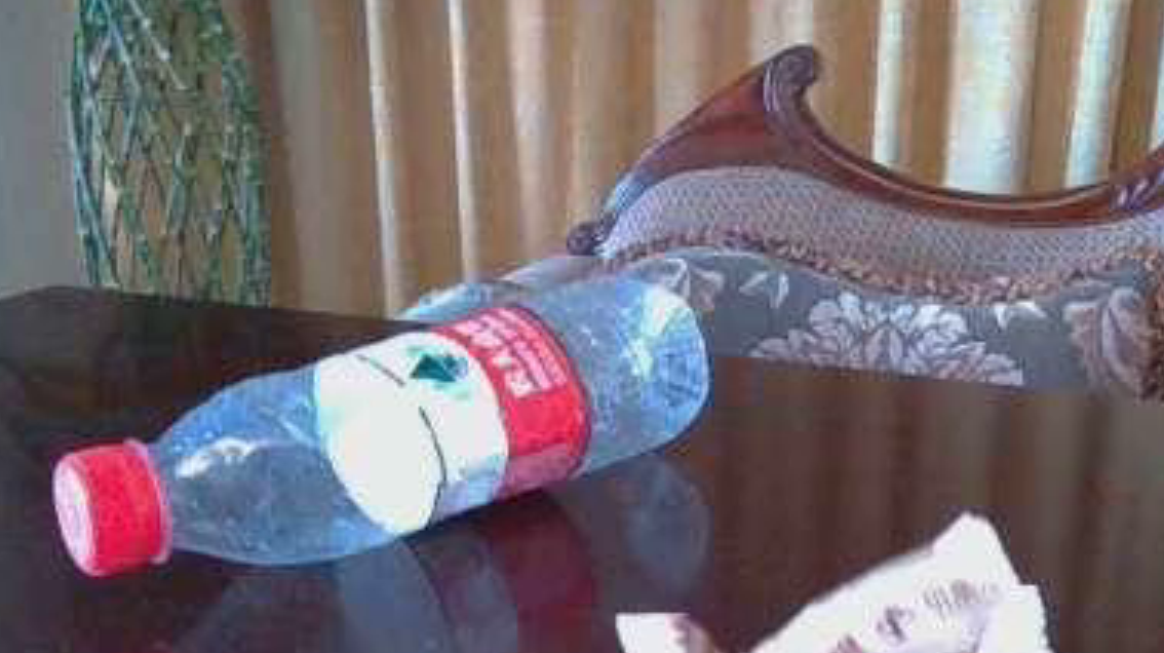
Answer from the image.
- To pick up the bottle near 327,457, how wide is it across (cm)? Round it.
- Approximately 5 centimetres.
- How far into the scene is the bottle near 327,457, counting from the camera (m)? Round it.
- 0.33 metres.
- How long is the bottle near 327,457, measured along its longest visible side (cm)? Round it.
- I'd put the bottle near 327,457 at 21 centimetres.
